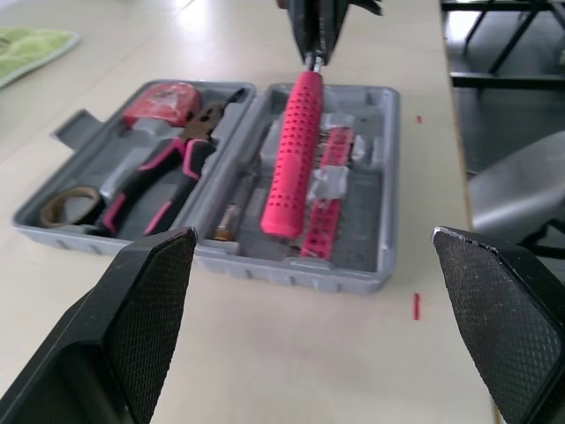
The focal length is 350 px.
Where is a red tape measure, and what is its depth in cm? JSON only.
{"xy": [161, 100], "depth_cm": 31.1}
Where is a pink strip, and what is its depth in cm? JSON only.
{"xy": [321, 208], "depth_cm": 21.3}
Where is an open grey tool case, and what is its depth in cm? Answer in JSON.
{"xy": [291, 273], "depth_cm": 17.9}
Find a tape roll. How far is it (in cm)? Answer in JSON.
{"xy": [66, 206], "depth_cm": 24.0}
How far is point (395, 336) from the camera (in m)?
0.173
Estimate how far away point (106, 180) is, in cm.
25.1
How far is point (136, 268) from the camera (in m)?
0.069
